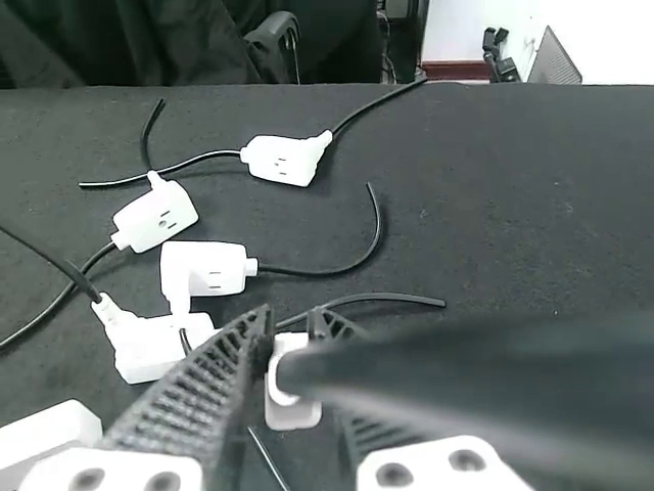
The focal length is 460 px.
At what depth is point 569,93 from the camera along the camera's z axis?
1.246ft

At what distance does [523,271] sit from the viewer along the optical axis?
10.97 inches

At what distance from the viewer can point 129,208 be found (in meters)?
0.302

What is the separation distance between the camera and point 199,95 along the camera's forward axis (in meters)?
0.419

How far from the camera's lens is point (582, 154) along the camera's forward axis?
0.335 metres

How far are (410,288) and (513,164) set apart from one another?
0.132 metres

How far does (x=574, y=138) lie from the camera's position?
0.346m

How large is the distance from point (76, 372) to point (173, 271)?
0.255 ft

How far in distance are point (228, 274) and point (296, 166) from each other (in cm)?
10.1

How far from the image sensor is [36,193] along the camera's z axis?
1.169 feet

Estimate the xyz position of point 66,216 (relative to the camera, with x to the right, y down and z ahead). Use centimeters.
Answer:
(-18.4, -1.6, 33.8)

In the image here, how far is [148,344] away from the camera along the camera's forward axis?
0.802ft

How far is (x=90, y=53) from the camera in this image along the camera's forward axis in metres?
0.484

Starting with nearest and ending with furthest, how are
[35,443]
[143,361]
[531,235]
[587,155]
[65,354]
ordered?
[35,443], [143,361], [65,354], [531,235], [587,155]

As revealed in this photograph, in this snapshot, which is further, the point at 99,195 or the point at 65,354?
the point at 99,195

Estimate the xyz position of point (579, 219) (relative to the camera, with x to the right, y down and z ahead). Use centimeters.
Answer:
(16.6, -1.2, 29.9)

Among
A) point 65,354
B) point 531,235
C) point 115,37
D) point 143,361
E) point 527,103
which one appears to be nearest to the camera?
point 143,361

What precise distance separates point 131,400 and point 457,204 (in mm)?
232

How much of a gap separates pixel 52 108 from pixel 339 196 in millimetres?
291

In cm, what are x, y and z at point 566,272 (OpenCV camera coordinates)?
(14.5, 2.0, 27.6)

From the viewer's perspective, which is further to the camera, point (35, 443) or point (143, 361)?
point (143, 361)

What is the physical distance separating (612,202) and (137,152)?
350 mm

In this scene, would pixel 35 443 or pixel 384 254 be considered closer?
pixel 35 443
